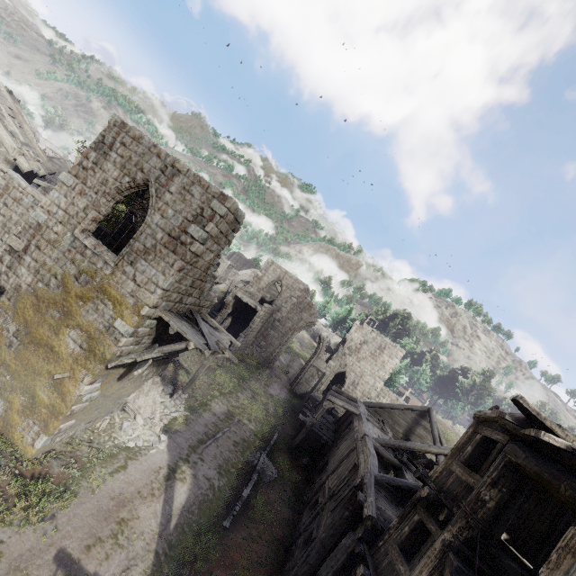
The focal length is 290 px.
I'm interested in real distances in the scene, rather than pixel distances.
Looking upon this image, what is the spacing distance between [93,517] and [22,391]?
16.0 feet

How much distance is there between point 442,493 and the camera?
7.73 meters

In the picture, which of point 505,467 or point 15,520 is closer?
point 505,467

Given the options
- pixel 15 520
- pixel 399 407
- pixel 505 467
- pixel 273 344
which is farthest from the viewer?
pixel 273 344

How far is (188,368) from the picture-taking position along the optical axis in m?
22.4

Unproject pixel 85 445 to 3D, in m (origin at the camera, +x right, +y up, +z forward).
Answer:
(-8.03, -6.24, 11.45)

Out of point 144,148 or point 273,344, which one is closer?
point 144,148

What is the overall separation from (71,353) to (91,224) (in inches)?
185

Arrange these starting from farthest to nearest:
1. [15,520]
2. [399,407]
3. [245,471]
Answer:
[399,407] > [245,471] > [15,520]

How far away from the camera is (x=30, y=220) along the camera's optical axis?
1084 centimetres

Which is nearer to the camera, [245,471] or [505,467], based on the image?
[505,467]

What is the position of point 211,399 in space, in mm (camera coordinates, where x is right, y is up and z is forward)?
(-5473, -7906, 20484)

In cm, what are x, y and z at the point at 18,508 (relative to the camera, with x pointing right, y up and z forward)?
(-777, -634, 830)

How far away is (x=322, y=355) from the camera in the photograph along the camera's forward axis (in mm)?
32906

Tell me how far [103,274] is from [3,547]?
7.83 metres

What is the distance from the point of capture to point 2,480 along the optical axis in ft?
28.9

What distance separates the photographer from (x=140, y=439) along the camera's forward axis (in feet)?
43.1

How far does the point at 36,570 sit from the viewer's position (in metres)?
7.50

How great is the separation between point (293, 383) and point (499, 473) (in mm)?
27428

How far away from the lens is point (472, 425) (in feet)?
28.4

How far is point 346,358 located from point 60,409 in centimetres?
2703

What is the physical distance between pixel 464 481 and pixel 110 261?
505 inches

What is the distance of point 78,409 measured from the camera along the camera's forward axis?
1038 cm
